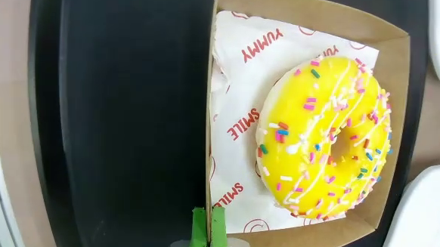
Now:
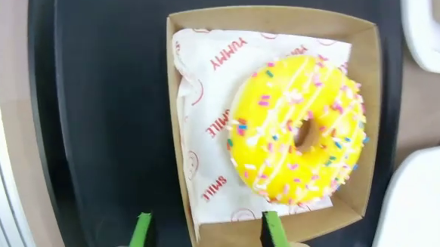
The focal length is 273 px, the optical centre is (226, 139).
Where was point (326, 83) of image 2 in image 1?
[366, 90]
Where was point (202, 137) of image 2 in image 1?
[224, 139]
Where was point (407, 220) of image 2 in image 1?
[411, 234]
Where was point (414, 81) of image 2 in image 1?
[431, 94]
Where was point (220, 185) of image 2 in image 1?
[236, 193]
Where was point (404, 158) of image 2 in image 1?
[418, 172]
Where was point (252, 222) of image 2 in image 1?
[265, 234]
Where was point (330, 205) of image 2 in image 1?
[344, 216]
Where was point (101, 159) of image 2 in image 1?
[105, 155]
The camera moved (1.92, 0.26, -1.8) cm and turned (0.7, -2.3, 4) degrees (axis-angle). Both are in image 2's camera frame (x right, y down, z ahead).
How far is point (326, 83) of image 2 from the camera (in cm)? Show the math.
Match in image 1: (366, 90)
Lens distortion: too large to triangulate
Depth by eye ≈ 14.5 cm
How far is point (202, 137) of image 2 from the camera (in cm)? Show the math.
Match in image 1: (224, 139)
Lens distortion: small
Corrected for the turn = (224, 139) rotated by (-0.7, 2.3, -4) degrees = (235, 142)
Parallax in x = 235 - 202 = 33 px
Pixels from centre = 235 - 226 = 9 px
Depth = (focal length · move right - pixels from centre · move ahead) / parallax = (273 · 1.92 - 9 · (-1.8)) / 33 = (524.16 - (-16.2)) / 33 = 540.36 / 33 = 16.4 cm
